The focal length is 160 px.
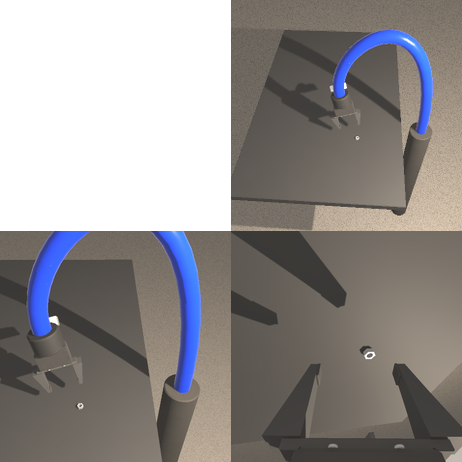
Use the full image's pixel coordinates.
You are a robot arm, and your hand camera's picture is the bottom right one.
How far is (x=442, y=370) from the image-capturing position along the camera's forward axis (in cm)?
27.3

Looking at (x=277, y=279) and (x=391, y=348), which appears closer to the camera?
(x=277, y=279)

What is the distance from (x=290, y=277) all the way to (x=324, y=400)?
8.16 inches

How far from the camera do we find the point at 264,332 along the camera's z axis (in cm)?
15.2

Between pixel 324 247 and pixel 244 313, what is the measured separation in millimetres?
89

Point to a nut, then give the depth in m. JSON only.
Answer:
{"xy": [370, 355], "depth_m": 0.203}

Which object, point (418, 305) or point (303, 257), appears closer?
point (303, 257)

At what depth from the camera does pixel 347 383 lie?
0.24m

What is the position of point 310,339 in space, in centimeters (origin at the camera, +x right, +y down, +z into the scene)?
(-3.9, -0.8, 17.0)

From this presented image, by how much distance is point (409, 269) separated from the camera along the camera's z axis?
138 mm

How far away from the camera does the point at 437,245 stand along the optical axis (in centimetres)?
12.9

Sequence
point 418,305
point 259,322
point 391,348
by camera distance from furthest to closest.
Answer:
point 391,348 > point 418,305 > point 259,322

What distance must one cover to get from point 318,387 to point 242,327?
0.14 m

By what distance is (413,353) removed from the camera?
8.79 inches

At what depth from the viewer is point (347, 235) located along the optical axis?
111mm

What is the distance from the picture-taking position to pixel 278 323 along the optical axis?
0.488 ft

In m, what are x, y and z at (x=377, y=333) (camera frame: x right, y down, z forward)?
(0.037, -0.015, 0.183)

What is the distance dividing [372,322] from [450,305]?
0.295 feet
